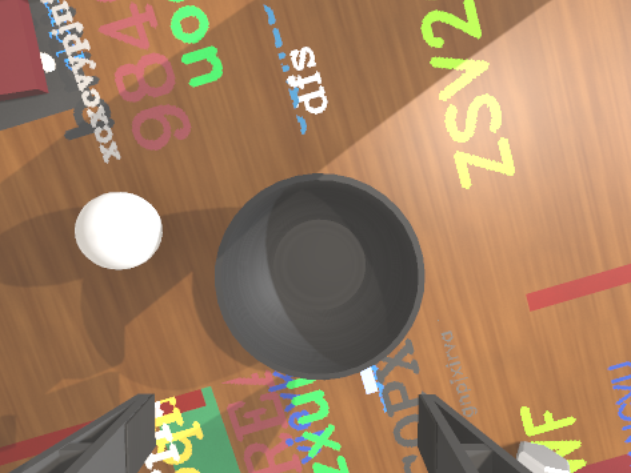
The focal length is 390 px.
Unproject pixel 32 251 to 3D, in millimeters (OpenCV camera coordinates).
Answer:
(-155, 8, 220)

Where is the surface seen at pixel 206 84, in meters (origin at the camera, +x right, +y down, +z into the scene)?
(-0.058, -0.081, 0.210)

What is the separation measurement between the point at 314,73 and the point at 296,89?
0.01 m

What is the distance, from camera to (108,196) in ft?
0.62

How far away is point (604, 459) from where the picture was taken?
23.1 cm

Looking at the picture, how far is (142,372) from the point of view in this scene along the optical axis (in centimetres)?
22.7

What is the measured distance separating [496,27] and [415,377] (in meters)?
0.20

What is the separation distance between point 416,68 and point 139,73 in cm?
14.7

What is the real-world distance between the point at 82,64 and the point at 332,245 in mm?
163

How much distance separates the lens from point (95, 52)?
0.21 metres

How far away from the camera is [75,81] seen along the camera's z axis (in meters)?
0.21

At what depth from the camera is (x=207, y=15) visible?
0.21 m

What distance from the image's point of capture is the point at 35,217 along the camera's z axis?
0.22 meters

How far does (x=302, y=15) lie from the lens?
20.6 centimetres
